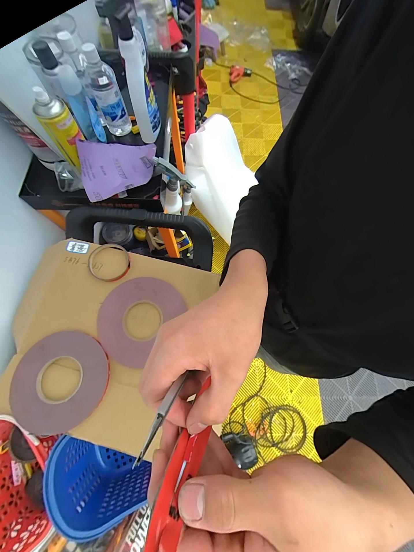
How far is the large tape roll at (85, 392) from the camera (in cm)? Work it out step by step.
Endpoints: (58, 331), (58, 433)
Actual size ≈ 19.1 cm
Size in the image = 433 - 331 = 102 px
Focal length ≈ 200 px
Depth = focal length × actual size / size in the image = 200 × 19.1 / 102 = 37.5 cm
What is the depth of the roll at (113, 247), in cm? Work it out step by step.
Endpoints: (87, 263), (130, 263)
Actual size ≈ 9.7 cm
Size in the image = 130 - 87 = 43 px
Depth = focal length × actual size / size in the image = 200 × 9.7 / 43 = 45.1 cm
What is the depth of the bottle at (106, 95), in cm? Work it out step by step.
Endpoints: (89, 42), (121, 136)
Actual size ≈ 24.9 cm
Size in the image = √((121 - 89)² + (136 - 42)²) = 99 px
Depth = focal length × actual size / size in the image = 200 × 24.9 / 99 = 50.3 cm
